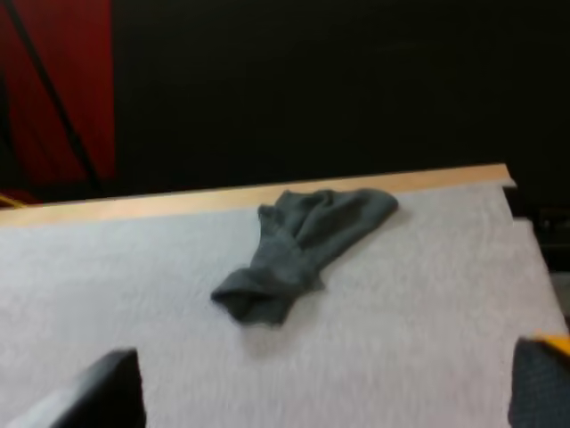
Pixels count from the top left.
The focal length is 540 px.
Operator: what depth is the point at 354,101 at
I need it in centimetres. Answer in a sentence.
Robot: The camera is separated from the point at 354,101 by 134.1 cm.
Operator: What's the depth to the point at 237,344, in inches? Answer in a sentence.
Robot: The point at 237,344 has a depth from the camera of 24.0 in.
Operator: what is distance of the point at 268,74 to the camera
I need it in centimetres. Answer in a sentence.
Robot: The z-distance from the camera to the point at 268,74 is 133.7 cm.
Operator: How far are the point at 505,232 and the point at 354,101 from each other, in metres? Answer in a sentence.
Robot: The point at 505,232 and the point at 354,101 are 0.780 m apart.
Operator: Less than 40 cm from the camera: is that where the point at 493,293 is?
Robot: no
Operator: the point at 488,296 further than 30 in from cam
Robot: no
